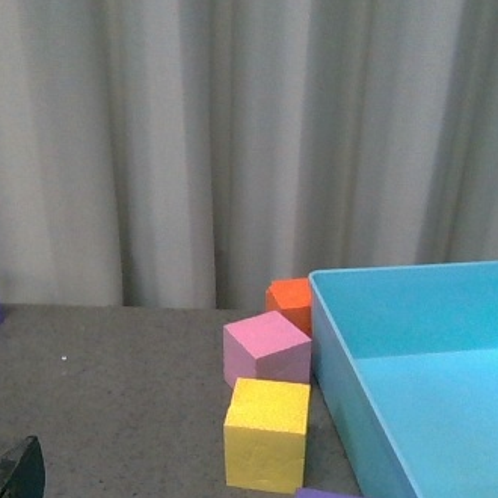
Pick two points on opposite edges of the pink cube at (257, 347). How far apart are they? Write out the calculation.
Physical size ≈ 7.6 cm
Edges: (224, 349), (310, 346)
Size in pixels = √((310 - 224)² + (349 - 346)²) = 86 px
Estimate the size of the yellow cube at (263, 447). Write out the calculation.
Physical size ≈ 8.1 cm
Edges: (260, 489), (269, 381)
Size in pixels = √((269 - 260)² + (489 - 381)²) = 108 px
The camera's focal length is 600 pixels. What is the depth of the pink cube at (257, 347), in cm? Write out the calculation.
Distance from the camera = focal length · physical size / size in pixels = 600 · 7.6 / 86 = 53.0 cm
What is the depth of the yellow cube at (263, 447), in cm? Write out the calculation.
Distance from the camera = focal length · physical size / size in pixels = 600 · 8.1 / 108 = 45.0 cm
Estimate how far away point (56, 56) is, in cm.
55.9
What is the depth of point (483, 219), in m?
0.681
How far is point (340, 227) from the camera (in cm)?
71.2
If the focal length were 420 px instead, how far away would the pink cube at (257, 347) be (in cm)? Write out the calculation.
Distance from the camera = focal length · physical size / size in pixels = 420 · 7.6 / 86 = 37.1 cm
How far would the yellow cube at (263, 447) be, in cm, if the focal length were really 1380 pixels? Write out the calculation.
Distance from the camera = focal length · physical size / size in pixels = 1380 · 8.1 / 108 = 103.5 cm
